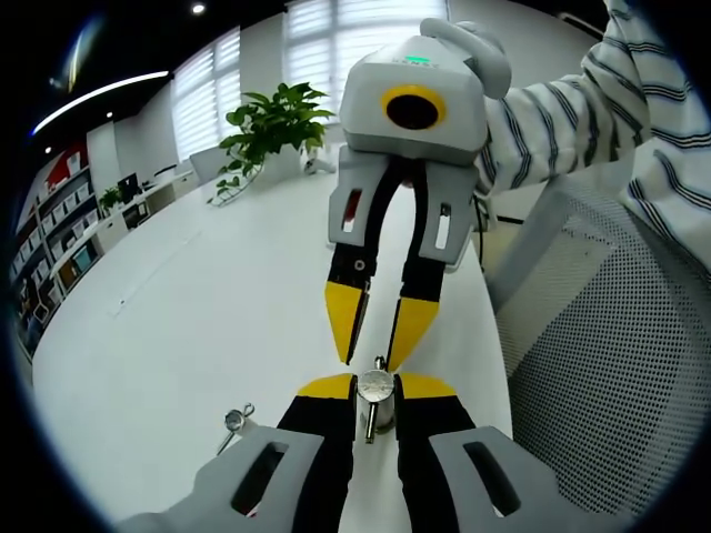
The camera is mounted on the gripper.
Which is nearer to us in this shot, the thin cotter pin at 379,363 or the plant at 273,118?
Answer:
the thin cotter pin
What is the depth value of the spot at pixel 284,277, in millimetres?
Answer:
around 293 millimetres
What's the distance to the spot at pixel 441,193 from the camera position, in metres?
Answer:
around 0.123 metres
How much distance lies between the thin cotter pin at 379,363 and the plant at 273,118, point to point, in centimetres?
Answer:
around 72.8 centimetres
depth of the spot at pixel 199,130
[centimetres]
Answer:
around 227.7 centimetres
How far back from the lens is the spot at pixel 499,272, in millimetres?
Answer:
around 267 millimetres
